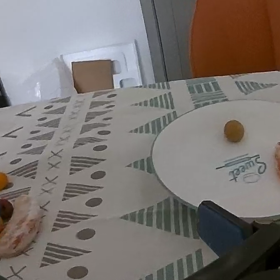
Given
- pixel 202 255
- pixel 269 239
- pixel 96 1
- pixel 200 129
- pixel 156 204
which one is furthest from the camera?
pixel 96 1

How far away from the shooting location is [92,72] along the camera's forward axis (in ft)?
5.92

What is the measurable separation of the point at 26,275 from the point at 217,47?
2.180ft

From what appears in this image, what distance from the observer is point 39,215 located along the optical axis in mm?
321

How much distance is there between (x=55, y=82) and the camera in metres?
1.70

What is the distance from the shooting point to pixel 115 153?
0.41 metres

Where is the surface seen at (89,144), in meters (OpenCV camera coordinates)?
(-0.070, 0.006, 0.430)

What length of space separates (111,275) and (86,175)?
0.16 m

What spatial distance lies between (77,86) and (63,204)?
1.58 metres

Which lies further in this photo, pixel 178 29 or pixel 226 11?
pixel 178 29

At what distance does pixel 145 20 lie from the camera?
1669 millimetres

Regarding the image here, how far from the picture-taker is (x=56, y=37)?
1.76 m

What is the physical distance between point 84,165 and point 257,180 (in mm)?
216

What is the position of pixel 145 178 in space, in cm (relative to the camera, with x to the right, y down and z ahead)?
(0.6, 4.3, 35.8)

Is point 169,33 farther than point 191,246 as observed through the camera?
Yes

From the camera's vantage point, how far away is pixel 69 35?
1.75 meters

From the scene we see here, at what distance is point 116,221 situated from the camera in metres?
0.31
